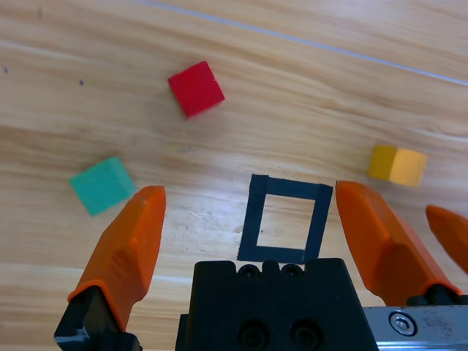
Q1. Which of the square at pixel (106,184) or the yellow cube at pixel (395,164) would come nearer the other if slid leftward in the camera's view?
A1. the yellow cube

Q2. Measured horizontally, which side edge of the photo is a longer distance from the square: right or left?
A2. right

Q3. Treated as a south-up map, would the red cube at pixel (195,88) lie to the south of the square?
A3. yes

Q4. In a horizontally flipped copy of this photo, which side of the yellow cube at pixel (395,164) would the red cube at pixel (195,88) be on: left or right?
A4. right

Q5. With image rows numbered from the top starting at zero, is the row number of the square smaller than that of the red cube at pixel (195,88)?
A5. no

